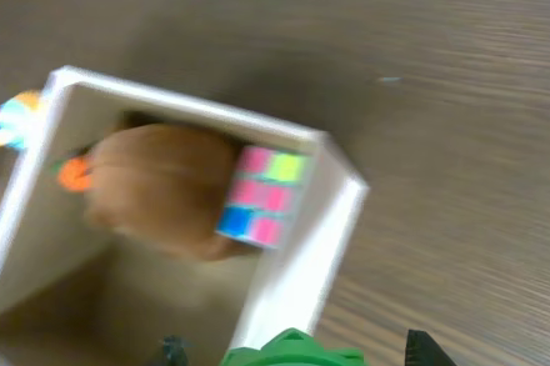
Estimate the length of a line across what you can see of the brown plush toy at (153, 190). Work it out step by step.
Real size: about 7.7 cm
Edges: (91, 187), (225, 194)
Apparent size = sqrt((225 - 91)^2 + (194 - 187)^2) = 134 px
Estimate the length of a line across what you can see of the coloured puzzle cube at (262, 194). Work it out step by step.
Real size: about 5.2 cm
Edges: (247, 242), (277, 151)
Apparent size = sqrt((277 - 247)^2 + (242 - 151)^2) = 96 px
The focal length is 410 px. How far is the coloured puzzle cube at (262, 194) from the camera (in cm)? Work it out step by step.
Distance from the camera = focal length * real size / apparent size = 410 * 5.2 / 96 = 22.2 cm
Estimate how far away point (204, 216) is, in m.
0.220
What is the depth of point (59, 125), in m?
0.266
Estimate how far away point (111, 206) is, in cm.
22.6
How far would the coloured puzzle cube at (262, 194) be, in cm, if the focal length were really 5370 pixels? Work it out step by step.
Distance from the camera = focal length * real size / apparent size = 5370 * 5.2 / 96 = 290.9 cm
